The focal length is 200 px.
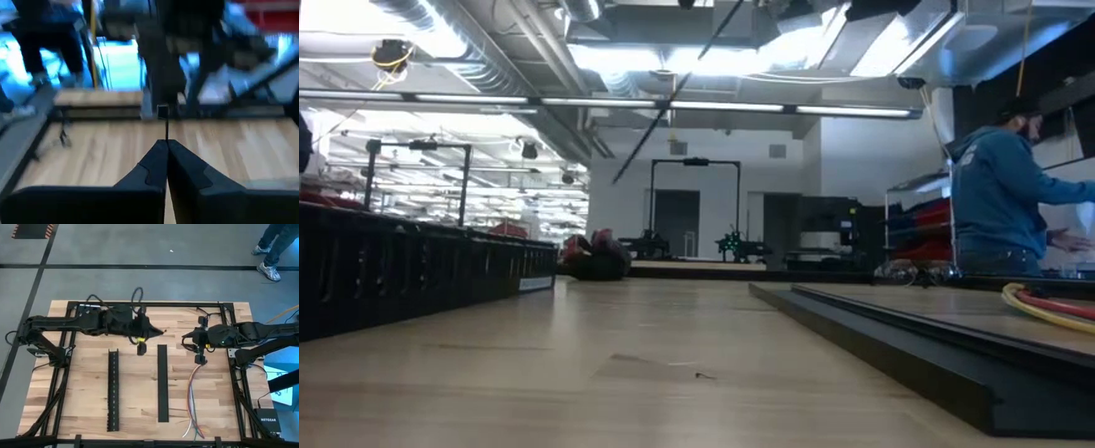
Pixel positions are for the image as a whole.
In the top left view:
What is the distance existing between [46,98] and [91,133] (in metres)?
1.831

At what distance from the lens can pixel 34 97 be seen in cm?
217.6

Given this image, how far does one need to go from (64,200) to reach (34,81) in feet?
8.611

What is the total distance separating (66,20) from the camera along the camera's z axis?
1576 millimetres

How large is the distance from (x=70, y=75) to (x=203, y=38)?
7.842 ft

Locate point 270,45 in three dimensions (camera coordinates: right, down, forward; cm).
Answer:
(12.0, -6.6, 20.0)

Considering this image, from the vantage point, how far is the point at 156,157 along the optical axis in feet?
0.261

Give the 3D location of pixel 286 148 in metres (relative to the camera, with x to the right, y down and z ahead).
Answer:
(0.342, 0.093, 0.501)

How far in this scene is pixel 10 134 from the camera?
5.747 feet

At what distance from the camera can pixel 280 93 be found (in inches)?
24.78

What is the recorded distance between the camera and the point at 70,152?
1.749ft

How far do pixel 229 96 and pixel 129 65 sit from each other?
1966 millimetres

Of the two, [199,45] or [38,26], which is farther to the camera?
[38,26]

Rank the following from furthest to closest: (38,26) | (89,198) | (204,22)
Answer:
(38,26)
(204,22)
(89,198)

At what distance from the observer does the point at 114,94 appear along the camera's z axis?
723 mm

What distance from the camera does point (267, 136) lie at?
0.535 meters

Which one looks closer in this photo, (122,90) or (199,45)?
(199,45)

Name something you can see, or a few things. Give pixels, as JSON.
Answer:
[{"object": "ziptie", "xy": [166, 129]}]
